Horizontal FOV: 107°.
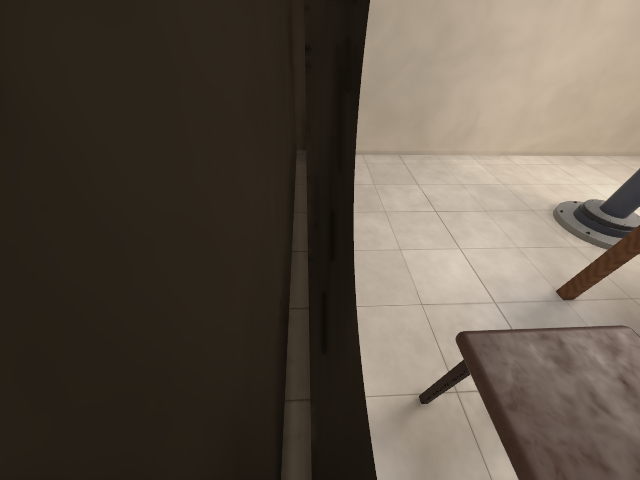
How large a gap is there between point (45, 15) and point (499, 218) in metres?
2.267

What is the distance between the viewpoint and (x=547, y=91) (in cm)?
220.3

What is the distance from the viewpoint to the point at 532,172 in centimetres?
236.2

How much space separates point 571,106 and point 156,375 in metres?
3.609

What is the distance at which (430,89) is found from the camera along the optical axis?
2145 mm

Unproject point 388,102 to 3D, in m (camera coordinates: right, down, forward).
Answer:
(0.635, -1.275, 2.202)

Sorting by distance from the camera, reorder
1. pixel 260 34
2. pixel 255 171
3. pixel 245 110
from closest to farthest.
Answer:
1. pixel 245 110
2. pixel 255 171
3. pixel 260 34

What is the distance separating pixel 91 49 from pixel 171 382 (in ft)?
0.640

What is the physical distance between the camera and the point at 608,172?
7.898ft

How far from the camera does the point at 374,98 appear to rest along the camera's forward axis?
85.56 inches

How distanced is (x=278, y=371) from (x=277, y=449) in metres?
0.210

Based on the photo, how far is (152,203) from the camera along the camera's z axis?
0.487ft

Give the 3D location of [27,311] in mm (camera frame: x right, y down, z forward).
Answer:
(-100, 25, 82)

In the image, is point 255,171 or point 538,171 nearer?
point 255,171

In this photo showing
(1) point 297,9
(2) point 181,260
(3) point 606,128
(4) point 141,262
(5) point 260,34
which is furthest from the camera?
(3) point 606,128

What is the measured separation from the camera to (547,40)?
194.0 cm

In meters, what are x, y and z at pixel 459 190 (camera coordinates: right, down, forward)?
(1.223, -0.434, 2.083)

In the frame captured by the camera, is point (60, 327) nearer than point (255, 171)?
Yes

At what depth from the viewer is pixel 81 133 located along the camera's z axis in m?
0.102

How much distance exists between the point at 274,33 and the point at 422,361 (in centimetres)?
138.1

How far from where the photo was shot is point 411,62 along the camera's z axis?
1.998 metres

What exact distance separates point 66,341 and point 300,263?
1347 millimetres

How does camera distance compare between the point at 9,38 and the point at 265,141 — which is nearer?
the point at 9,38
